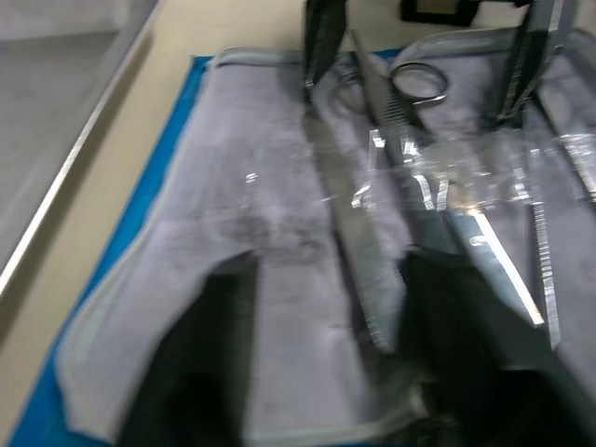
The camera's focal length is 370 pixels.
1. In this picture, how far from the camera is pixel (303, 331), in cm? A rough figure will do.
9 centimetres
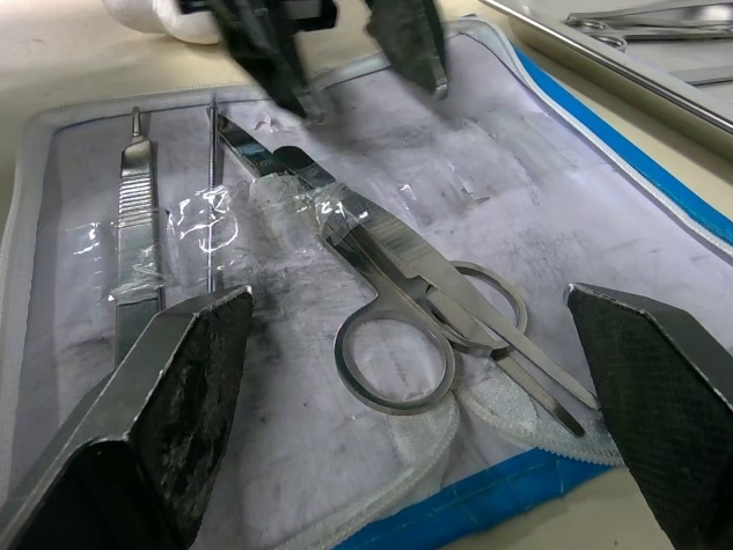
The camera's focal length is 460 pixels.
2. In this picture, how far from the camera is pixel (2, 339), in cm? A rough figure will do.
9 centimetres
